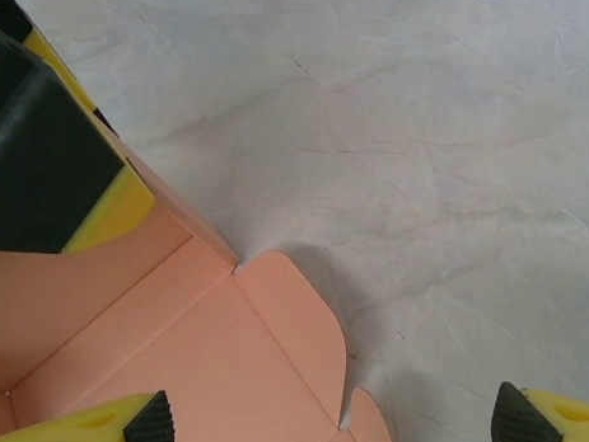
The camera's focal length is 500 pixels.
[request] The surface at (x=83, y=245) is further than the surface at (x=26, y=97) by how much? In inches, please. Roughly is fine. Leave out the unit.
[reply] 1
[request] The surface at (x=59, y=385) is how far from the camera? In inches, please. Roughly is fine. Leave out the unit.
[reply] 11
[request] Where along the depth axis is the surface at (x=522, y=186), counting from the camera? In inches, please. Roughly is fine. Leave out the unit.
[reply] 9
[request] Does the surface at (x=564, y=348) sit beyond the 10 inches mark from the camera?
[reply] no
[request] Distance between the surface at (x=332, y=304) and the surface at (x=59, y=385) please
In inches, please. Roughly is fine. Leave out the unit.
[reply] 6
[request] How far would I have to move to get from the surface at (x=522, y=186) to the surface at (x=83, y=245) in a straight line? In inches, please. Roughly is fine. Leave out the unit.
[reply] 7
